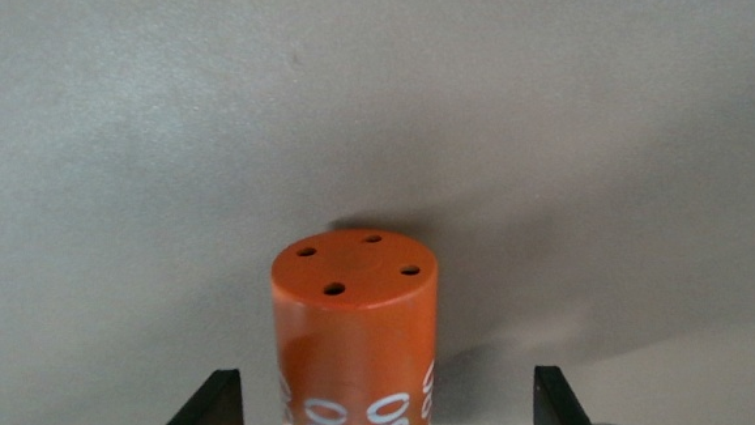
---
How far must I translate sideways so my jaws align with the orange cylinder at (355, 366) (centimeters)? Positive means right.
-0.6

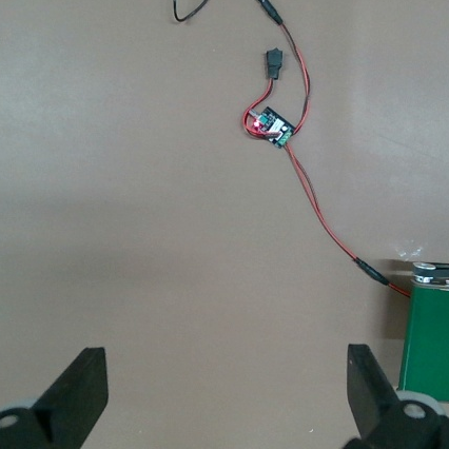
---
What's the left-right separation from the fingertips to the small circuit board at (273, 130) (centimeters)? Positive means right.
+3.4

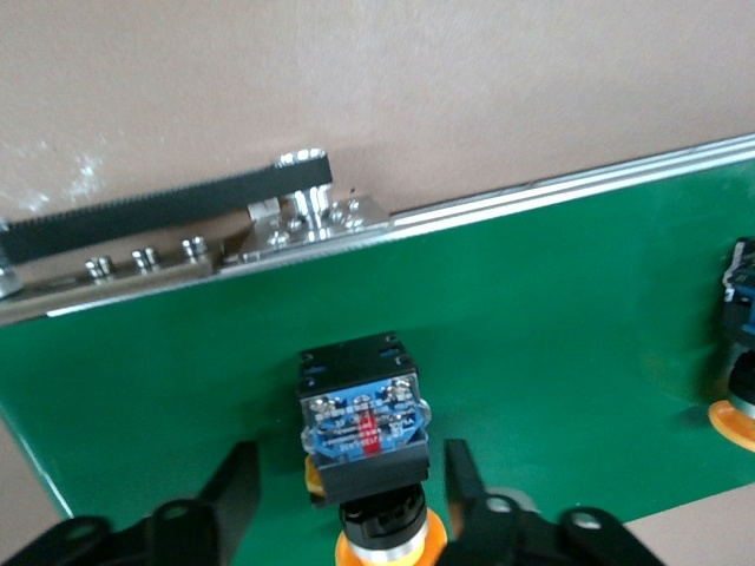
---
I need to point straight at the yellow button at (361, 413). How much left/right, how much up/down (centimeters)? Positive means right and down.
(+0.5, -2.9)

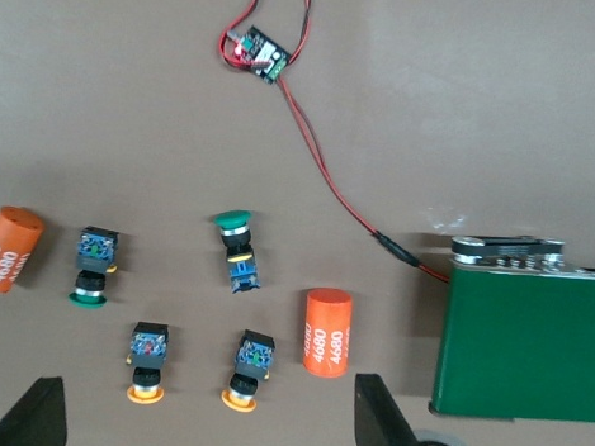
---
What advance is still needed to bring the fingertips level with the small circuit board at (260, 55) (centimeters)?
33.1

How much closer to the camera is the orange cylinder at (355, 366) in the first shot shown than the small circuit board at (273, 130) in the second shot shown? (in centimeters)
42.4

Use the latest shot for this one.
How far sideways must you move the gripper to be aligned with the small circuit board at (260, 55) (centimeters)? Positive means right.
+2.6

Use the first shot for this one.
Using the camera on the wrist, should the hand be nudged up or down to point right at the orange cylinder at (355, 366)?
up

